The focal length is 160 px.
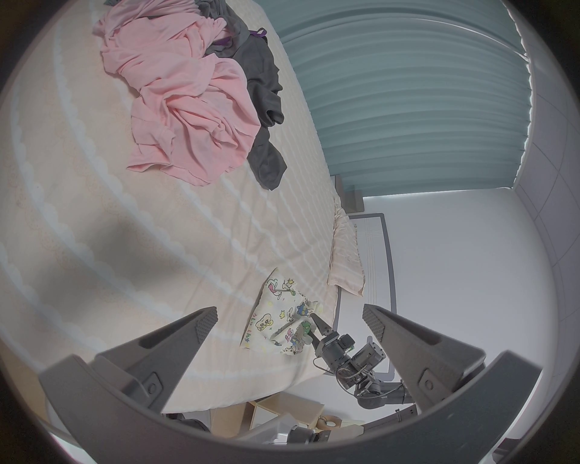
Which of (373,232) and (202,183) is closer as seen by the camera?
(202,183)

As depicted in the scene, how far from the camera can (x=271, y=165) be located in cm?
38.5

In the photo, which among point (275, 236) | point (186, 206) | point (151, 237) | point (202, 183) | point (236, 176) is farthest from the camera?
point (275, 236)

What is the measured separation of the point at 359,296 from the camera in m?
1.085

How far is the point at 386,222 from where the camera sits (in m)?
1.432

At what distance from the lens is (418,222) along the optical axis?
1.274 metres

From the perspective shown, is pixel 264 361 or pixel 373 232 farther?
pixel 373 232

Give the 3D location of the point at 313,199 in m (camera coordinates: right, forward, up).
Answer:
(0.120, 0.761, 0.160)

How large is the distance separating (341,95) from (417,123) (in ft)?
2.307

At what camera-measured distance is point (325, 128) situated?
1.238 m

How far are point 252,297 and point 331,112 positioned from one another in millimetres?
1472

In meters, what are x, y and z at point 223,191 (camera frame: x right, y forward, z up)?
(-0.120, 0.268, 0.075)

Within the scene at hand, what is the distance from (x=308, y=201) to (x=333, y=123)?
1012 millimetres

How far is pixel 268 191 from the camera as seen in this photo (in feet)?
1.297

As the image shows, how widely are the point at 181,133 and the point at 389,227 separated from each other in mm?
1664

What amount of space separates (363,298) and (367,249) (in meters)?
0.447

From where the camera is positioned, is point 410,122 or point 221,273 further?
point 410,122

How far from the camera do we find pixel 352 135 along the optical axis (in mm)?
1236

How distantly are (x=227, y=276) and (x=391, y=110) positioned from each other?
5.249 feet

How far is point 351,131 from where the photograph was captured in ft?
3.967

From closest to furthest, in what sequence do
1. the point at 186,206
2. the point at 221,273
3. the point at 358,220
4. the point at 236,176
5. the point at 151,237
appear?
1. the point at 151,237
2. the point at 186,206
3. the point at 221,273
4. the point at 236,176
5. the point at 358,220

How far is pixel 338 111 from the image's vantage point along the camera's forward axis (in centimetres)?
108.6

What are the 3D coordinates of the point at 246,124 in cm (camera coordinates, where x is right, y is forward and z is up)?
(-8.1, 25.7, 20.4)
